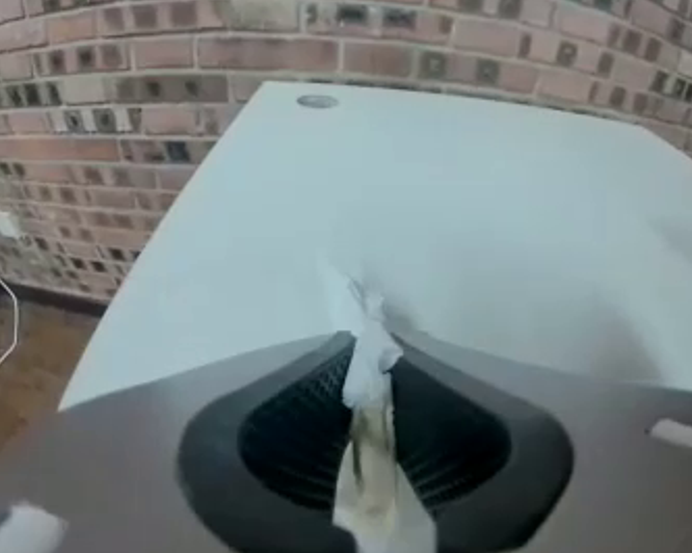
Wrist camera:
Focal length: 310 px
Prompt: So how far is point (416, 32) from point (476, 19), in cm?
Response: Approximately 10.3 cm.

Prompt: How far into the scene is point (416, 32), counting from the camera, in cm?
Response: Approximately 37.0 cm.

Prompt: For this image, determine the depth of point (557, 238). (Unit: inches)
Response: Approximately 8.3 in.

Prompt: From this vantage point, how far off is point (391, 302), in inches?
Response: Approximately 6.7 in.

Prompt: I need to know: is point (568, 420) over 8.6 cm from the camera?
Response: No.

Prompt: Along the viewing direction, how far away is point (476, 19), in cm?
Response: Approximately 35.1 cm.

